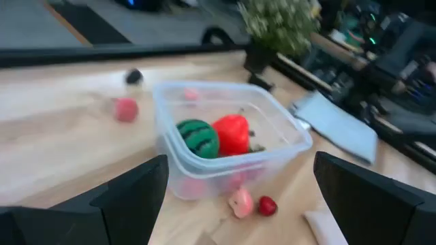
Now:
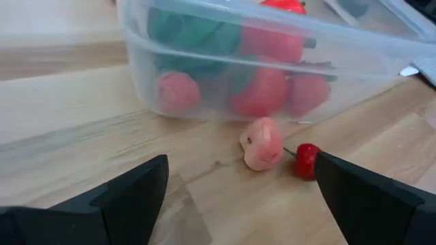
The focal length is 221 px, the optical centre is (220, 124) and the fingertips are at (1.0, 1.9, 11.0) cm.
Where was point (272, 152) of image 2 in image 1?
[249, 207]
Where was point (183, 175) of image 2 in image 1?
[207, 232]
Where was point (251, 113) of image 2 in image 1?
[232, 186]
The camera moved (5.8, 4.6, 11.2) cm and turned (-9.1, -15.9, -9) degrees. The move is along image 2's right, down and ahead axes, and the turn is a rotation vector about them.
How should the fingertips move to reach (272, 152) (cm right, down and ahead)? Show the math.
Same point in image 1: (249, 207)
Lens distortion: small
With the camera's turn undone = (249, 207) rotated by (9.1, 15.9, 9) degrees = (301, 181)
Parallax in x = 301 - 272 = 29 px
Pixels from centre = 301 - 220 = 81 px
Depth = (focal length * move right - pixels from centre * move ahead) / parallax = (221 * 5.8 - 81 * 11.2) / 29 = (1281.8 - 907.2) / 29 = 374.6 / 29 = 12.9 cm
Right of the camera = (x - centre x) * depth / focal length = (272 - 220) * 12.9 / 221 = 3.0 cm
Down from the camera = (y - centre y) * depth / focal length = (152 - 124) * 12.9 / 221 = 1.6 cm
Offset = (right, down, depth) - fingertips = (3.0, 1.6, 12.9) - (1.0, 1.9, 11.0) = (2.0, -0.3, 1.9) cm
Between the fingers? no
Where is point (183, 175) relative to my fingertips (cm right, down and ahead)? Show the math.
Same point in image 1: (207, 232)
Lens distortion: small
With the camera's turn undone = (207, 232) rotated by (9.1, 15.9, 9) degrees = (254, 194)
Parallax in x = 254 - 183 = 71 px
Pixels from centre = 254 - 220 = 34 px
Depth = (focal length * move right - pixels from centre * move ahead) / parallax = (221 * 5.8 - 34 * 11.2) / 71 = (1281.8 - 380.8) / 71 = 901 / 71 = 12.7 cm
Right of the camera = (x - centre x) * depth / focal length = (183 - 220) * 12.7 / 221 = -2.1 cm
Down from the camera = (y - centre y) * depth / focal length = (175 - 124) * 12.7 / 221 = 2.9 cm
Offset = (right, down, depth) - fingertips = (-2.1, 2.9, 12.7) - (1.0, 1.9, 11.0) = (-3.1, 1.0, 1.7) cm
Between the fingers? maybe
